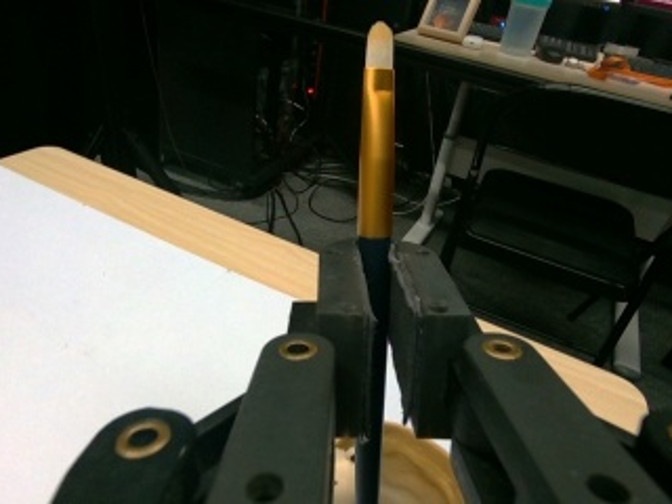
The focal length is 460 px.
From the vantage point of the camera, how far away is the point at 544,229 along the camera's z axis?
3.491 feet

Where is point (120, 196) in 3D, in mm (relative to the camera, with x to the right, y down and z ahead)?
(-272, -70, 573)

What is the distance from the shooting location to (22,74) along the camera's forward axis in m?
1.351

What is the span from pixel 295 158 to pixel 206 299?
66.59 inches

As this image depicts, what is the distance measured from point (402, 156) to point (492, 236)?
114.1 cm

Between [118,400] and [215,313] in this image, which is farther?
[215,313]

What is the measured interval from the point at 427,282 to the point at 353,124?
214.6 cm

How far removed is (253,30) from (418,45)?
66.8 cm

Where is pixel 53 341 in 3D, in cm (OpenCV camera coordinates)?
(-22.1, 7.0, 35.4)

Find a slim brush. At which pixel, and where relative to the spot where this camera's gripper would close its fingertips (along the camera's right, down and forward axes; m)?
[374,158], offset (-0.001, -0.026, -0.027)

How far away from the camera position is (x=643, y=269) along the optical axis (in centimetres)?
101.4

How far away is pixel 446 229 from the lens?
6.117 feet

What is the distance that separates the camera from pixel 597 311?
61.96 inches

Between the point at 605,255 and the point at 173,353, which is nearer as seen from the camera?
the point at 173,353

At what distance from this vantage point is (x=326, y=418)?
0.184 ft

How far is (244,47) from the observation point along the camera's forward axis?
1495 millimetres

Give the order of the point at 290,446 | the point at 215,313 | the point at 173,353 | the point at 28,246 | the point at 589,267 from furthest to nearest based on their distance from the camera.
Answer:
1. the point at 589,267
2. the point at 28,246
3. the point at 215,313
4. the point at 173,353
5. the point at 290,446

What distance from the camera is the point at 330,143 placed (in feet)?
7.345
